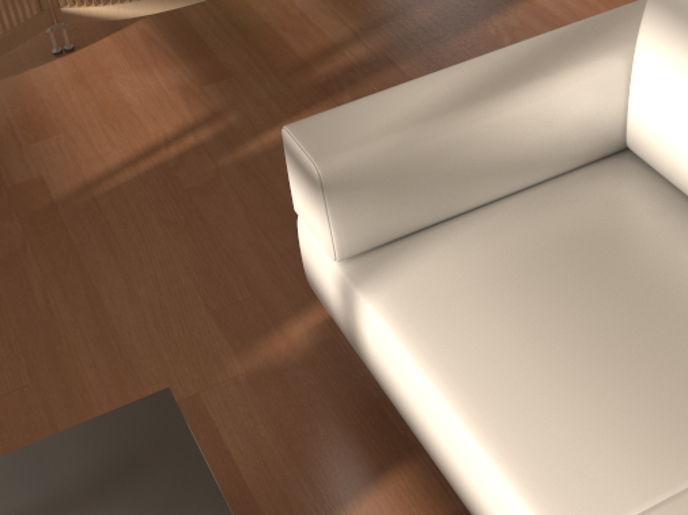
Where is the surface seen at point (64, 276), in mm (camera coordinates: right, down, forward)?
(-643, 43, 2774)

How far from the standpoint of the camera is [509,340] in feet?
6.30

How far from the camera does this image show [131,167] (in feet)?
10.1

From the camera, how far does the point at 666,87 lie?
2.10m

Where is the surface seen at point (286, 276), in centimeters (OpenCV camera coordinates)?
(-13, 4, 269)

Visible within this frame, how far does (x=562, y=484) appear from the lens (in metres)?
1.71

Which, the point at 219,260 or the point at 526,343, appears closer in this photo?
the point at 526,343

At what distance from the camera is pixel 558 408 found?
71.2 inches

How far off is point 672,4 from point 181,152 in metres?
1.44

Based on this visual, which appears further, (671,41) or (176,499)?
(671,41)

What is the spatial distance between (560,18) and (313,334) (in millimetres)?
1386

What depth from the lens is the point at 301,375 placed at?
2.46 metres

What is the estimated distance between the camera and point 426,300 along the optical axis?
6.62 ft

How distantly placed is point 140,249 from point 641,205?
3.98 feet

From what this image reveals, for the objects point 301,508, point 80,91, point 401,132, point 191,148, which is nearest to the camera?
point 401,132

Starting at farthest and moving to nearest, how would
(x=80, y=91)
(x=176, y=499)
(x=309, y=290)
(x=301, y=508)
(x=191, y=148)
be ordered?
(x=80, y=91)
(x=191, y=148)
(x=309, y=290)
(x=301, y=508)
(x=176, y=499)

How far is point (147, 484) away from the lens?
1.90m

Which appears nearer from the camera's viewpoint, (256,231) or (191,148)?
(256,231)

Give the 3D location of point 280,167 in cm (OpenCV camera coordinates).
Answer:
(-16, -22, 301)

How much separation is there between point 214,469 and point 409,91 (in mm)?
800

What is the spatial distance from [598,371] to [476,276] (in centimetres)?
29

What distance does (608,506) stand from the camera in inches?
66.0

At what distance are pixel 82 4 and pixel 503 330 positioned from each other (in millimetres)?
2015
